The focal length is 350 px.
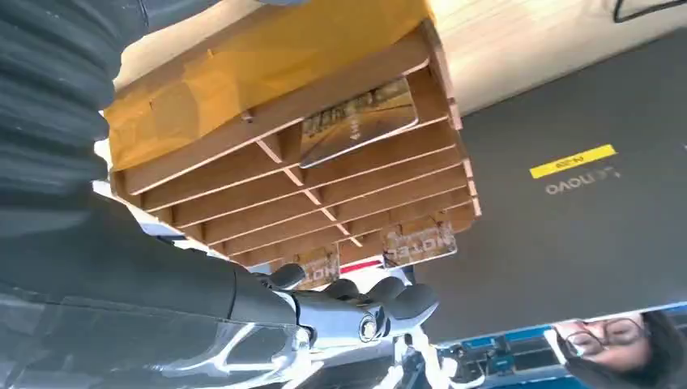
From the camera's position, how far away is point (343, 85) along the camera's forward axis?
0.537ft

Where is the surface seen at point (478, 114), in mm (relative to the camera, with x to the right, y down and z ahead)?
(140, -86, 365)

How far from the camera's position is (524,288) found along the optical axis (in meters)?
0.293

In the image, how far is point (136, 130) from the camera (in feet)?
0.677

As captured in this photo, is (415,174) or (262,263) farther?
(262,263)

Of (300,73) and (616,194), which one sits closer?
(300,73)

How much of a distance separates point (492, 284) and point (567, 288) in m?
0.056

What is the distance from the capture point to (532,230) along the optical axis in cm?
30.5

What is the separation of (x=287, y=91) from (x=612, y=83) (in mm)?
313

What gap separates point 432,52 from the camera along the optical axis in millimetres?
150

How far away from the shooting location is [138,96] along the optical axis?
0.210 m

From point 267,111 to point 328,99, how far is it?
1.32 inches

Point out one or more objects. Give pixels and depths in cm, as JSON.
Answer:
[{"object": "rack", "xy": [242, 175], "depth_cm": 20.6}]

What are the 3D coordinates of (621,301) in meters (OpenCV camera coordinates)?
(0.208, 0.078, 0.260)

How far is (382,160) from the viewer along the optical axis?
20.6 centimetres

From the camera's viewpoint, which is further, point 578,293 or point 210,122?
point 578,293

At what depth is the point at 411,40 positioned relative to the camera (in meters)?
0.154

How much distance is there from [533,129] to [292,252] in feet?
0.837
